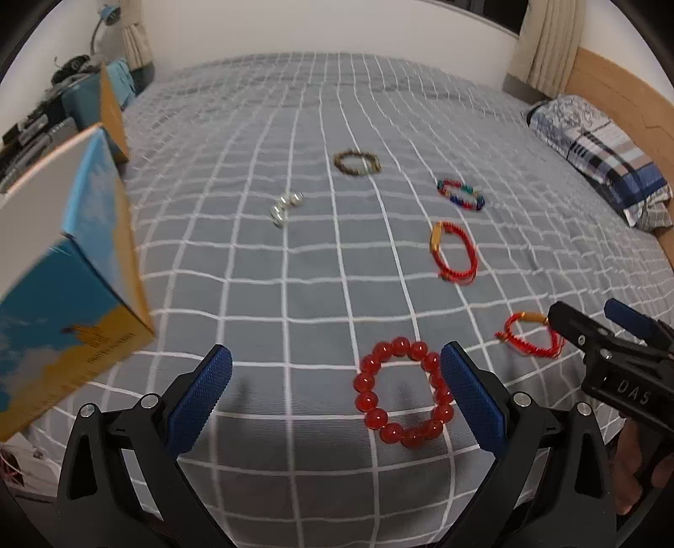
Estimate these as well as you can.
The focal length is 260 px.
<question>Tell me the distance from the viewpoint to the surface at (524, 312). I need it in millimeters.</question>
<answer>Approximately 191mm</answer>
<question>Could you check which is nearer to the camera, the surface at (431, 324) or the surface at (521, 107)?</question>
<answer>The surface at (431, 324)</answer>
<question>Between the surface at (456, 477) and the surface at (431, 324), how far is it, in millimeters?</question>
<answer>Approximately 118mm</answer>
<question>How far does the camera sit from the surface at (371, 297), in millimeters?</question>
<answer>Approximately 202mm</answer>
